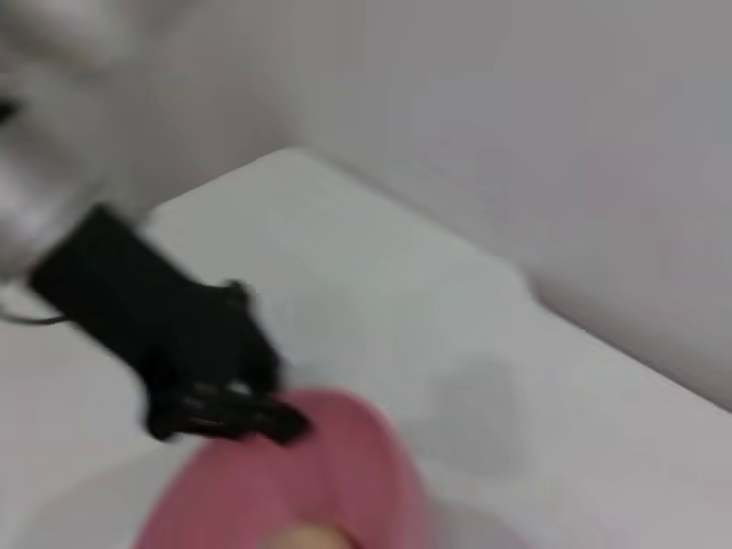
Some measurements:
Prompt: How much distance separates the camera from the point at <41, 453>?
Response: About 50.4 cm

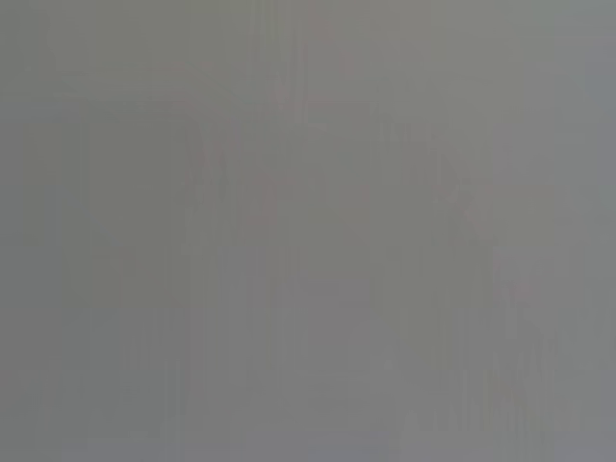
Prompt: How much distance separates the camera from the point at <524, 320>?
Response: About 26.4 cm

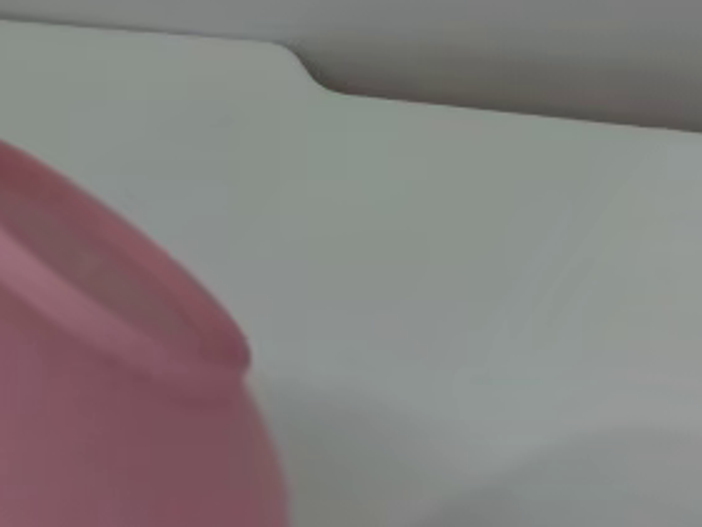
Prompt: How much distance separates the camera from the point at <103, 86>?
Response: About 67.0 cm

